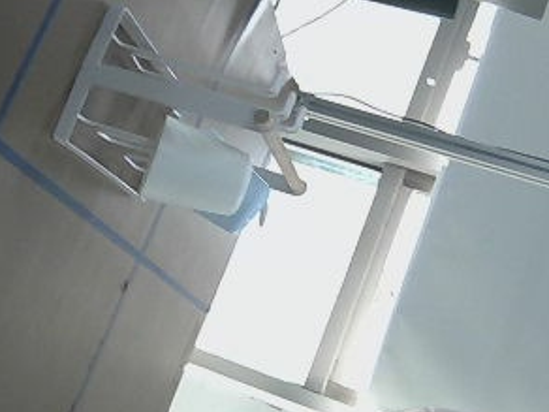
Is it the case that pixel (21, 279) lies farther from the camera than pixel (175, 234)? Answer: No
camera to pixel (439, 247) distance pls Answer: Roughly 2.655 m
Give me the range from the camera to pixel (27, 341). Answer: Roughly 0.814 m
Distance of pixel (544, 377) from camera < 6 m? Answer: Yes
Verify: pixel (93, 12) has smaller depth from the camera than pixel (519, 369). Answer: Yes
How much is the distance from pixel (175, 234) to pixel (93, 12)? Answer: Roughly 0.434 m
